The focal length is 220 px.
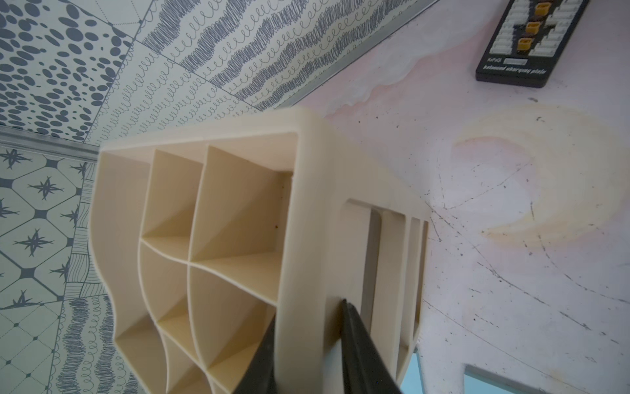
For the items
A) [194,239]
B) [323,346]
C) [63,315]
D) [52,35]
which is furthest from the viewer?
[63,315]

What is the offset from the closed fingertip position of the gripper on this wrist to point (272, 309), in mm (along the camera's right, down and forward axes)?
(-26, 19, 45)

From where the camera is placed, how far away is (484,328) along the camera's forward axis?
246mm

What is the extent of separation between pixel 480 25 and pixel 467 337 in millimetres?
365

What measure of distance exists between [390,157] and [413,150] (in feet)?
0.109

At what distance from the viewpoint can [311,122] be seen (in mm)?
69

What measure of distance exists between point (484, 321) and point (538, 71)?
260 millimetres

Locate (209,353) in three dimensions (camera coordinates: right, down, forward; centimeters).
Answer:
(-5.6, 8.2, 12.1)

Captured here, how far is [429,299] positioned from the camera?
28.1 centimetres

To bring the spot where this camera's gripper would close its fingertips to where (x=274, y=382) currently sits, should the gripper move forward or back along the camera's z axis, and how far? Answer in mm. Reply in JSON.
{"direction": "back", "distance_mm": 29}

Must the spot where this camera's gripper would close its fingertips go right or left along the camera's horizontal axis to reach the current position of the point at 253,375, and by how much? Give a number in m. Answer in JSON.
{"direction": "left", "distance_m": 0.017}

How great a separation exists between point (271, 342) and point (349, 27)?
1.471 feet

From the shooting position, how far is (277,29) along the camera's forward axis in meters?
0.366

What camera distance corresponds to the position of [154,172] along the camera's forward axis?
0.453ft

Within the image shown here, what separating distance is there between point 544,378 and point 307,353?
301 millimetres

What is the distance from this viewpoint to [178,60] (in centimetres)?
39.0

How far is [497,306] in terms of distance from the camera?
24.2 cm

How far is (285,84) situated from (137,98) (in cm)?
30.5

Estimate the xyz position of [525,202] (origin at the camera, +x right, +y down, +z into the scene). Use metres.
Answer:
(0.233, 0.009, 0.240)

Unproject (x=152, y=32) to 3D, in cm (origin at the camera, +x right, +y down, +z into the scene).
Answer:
(-24.9, -23.2, 34.2)

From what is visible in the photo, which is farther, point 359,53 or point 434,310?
point 359,53

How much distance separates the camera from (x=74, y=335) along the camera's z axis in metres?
0.477

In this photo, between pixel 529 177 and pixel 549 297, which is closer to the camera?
pixel 549 297

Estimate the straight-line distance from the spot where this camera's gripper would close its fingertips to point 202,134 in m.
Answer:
0.094

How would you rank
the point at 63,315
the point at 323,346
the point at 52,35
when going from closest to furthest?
the point at 323,346 < the point at 52,35 < the point at 63,315

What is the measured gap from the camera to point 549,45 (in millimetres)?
233

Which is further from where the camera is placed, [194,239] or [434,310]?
[434,310]
